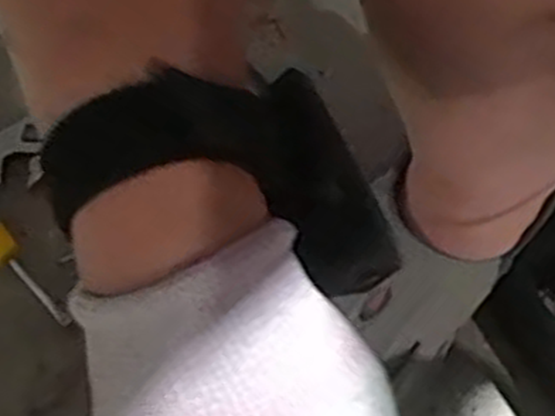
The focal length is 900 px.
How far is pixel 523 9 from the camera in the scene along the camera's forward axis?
0.233m

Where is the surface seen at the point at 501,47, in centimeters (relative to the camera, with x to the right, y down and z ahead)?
(6.2, -4.4, 25.5)

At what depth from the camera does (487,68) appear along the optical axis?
27.2 centimetres

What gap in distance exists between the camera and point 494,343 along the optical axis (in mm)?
566

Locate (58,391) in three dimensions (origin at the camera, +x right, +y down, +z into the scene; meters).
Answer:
(-0.134, 0.113, 0.543)

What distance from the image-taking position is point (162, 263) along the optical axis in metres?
0.209

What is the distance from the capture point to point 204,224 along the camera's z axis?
21.2cm

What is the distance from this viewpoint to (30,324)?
0.559 metres

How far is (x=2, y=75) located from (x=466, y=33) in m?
0.466

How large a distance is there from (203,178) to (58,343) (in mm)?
372

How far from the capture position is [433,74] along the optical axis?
0.289 meters

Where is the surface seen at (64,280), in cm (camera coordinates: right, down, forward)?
(-13.8, 4.8, 57.9)

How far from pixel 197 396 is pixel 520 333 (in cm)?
40.3

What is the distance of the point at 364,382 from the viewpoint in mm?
217

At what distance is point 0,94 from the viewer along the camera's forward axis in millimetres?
635
